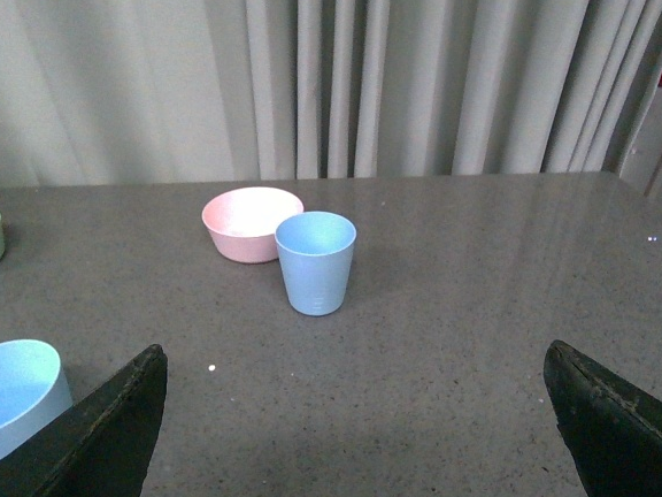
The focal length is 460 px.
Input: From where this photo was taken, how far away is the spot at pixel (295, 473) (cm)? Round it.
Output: roughly 31 cm
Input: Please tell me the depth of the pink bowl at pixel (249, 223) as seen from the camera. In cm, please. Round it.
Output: roughly 58 cm
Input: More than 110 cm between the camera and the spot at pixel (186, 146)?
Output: nope
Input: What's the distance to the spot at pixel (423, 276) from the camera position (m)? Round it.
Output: roughly 0.50 m
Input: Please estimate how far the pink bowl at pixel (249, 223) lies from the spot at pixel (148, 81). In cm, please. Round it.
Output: roughly 25 cm
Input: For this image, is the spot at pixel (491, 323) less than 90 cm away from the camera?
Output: yep
